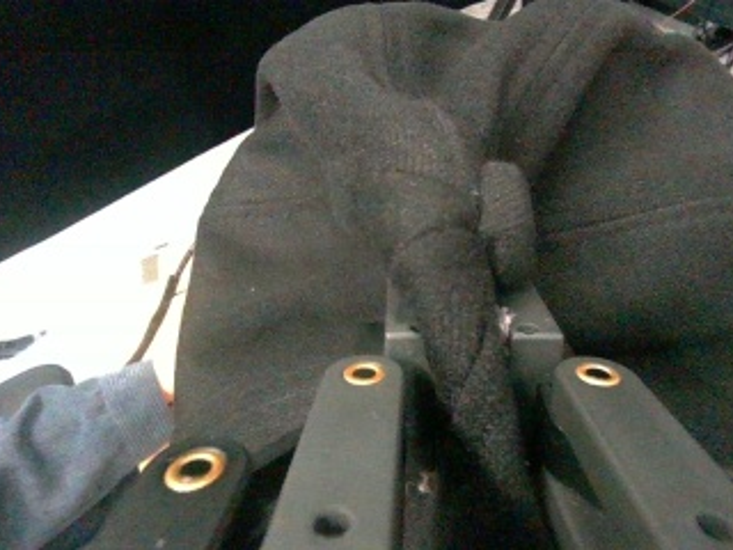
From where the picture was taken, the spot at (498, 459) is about 0.073m away.
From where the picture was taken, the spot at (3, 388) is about 0.557m away.
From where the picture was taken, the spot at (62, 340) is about 0.601m away.
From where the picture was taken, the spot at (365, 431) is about 0.063m away.
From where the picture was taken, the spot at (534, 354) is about 0.080m away.
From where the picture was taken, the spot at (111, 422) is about 0.461m away.
